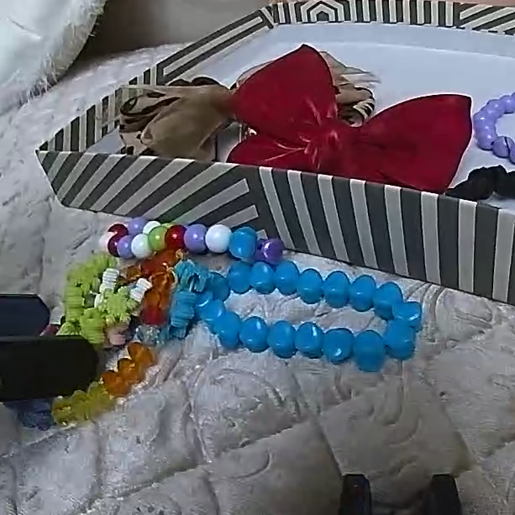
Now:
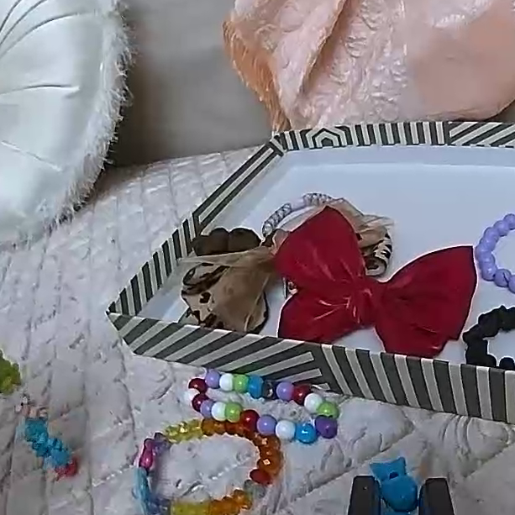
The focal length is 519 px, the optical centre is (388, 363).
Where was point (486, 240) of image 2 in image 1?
[487, 111]
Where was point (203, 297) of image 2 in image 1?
[142, 133]
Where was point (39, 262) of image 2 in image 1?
[1, 132]
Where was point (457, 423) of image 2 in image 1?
[424, 293]
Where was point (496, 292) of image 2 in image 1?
[493, 160]
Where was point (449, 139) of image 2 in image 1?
[458, 22]
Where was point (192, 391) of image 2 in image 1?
[109, 235]
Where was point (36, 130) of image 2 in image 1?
out of view
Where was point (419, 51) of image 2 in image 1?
out of view
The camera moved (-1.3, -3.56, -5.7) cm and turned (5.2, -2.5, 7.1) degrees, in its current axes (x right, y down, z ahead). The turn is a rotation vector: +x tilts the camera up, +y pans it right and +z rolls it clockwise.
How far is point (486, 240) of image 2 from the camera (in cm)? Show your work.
In image 1: (487, 111)
Lens distortion: too large to triangulate
Estimated depth ~ 29.4 cm
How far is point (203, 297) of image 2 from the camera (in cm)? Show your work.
In image 1: (142, 133)
Lens distortion: too large to triangulate
Estimated depth ~ 26.9 cm
